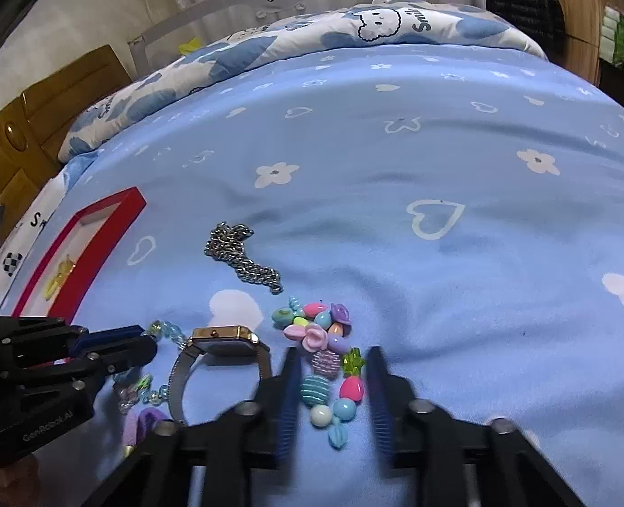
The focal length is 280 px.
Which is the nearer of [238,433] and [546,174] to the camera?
[238,433]

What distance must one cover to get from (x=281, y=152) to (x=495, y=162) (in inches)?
7.96

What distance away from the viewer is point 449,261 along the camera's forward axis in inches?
5.37

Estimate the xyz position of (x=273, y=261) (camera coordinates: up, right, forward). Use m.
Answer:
(-0.005, -0.023, 0.169)

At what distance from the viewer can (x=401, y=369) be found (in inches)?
4.10

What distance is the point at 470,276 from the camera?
12.6 cm

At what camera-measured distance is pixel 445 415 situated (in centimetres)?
6.4

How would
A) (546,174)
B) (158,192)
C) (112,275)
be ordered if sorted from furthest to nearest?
1. (158,192)
2. (112,275)
3. (546,174)

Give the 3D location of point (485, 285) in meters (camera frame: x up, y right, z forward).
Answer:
(-0.014, 0.088, 0.120)

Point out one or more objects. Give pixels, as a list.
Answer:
- chunky pastel plastic bead bracelet [325, 358]

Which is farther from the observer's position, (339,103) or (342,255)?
(339,103)

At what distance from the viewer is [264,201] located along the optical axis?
21.7 cm

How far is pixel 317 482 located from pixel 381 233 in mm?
137

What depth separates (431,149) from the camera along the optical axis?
216 millimetres

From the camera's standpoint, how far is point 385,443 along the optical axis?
0.067 meters

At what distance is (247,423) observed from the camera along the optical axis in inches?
2.63

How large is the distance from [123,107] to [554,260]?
1.261 m

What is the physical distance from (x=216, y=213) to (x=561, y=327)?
0.251 m
